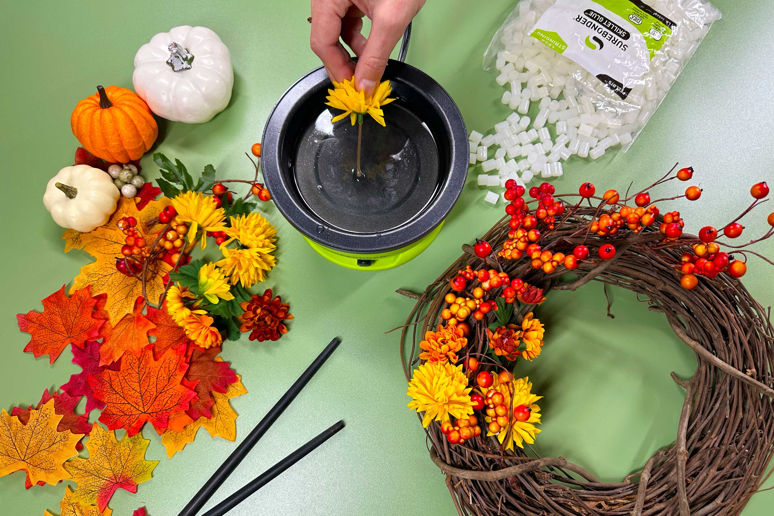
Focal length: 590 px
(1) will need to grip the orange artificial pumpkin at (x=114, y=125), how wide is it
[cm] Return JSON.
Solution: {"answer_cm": 8.5}
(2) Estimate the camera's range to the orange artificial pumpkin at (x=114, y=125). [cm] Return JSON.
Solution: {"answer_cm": 57.5}
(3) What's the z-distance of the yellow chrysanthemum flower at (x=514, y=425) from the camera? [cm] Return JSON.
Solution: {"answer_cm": 47.8}
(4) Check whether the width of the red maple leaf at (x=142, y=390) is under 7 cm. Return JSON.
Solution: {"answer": false}
